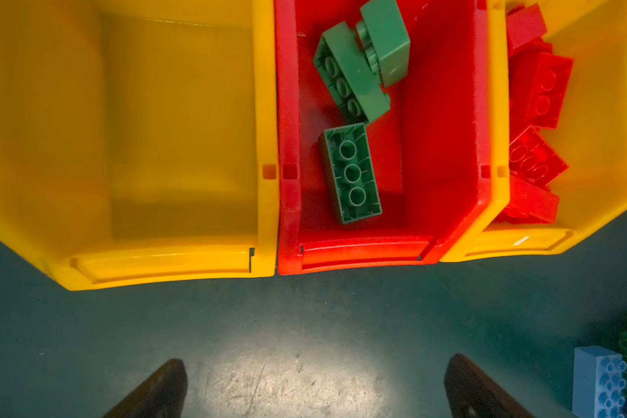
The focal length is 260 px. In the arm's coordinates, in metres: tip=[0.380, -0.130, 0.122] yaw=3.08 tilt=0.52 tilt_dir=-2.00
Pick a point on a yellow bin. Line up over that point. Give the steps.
Yellow bin: pixel (119, 64)
Where the gripper would land: (283, 281)
Gap right in the picture ≈ -0.112 m
Gap up in the picture ≈ 0.147 m
Picture right, in the arm's axes = (cos(yaw), sin(yaw)) = (cos(3.08), sin(3.08)) = (-0.998, 0.062)
Picture up, in the arm's axes = (-sin(yaw), cos(yaw)) = (-0.062, -0.998)
Move = gap right × picture right + gap up × picture up = -0.112 × (-0.998, 0.062) + 0.147 × (-0.062, -0.998) = (0.103, -0.154) m
New position = tip + move = (0.380, -0.130) + (0.103, -0.154) = (0.483, -0.284) m
Distance to move = √(0.103² + (-0.154)²) = 0.185 m
Lined up before the move (within 0.02 m)? 0.185 ≥ 0.02, so no
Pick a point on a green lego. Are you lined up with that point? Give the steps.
Green lego: pixel (345, 146)
Where the gripper would land: (283, 281)
Gap right in the picture ≈ 0.043 m
Gap up in the picture ≈ 0.097 m
Picture right, in the arm's axes = (cos(yaw), sin(yaw)) = (cos(3.08), sin(3.08)) = (-0.998, 0.062)
Picture up, in the arm's axes = (-sin(yaw), cos(yaw)) = (-0.062, -0.998)
Move = gap right × picture right + gap up × picture up = 0.043 × (-0.998, 0.062) + 0.097 × (-0.062, -0.998) = (-0.049, -0.094) m
New position = tip + move = (0.380, -0.130) + (-0.049, -0.094) = (0.331, -0.224) m
Distance to move = √((-0.049)² + (-0.094)²) = 0.106 m
Lined up (within 0.02 m)? 0.106 ≥ 0.02, so no
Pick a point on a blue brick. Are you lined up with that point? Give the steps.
Blue brick: pixel (598, 400)
Where the gripper would land: (283, 281)
Gap right in the picture ≈ 0.295 m
Gap up in the picture ≈ -0.116 m
Picture right, in the arm's axes = (cos(yaw), sin(yaw)) = (cos(3.08), sin(3.08)) = (-0.998, 0.062)
Picture up, in the arm's axes = (-sin(yaw), cos(yaw)) = (-0.062, -0.998)
Move = gap right × picture right + gap up × picture up = 0.295 × (-0.998, 0.062) + (-0.116) × (-0.062, -0.998) = (-0.287, 0.134) m
New position = tip + move = (0.380, -0.130) + (-0.287, 0.134) = (0.093, 0.004) m
Distance to move = √((-0.287)² + 0.134²) = 0.317 m
Lined up (within 0.02 m)? 0.317 ≥ 0.02, so no
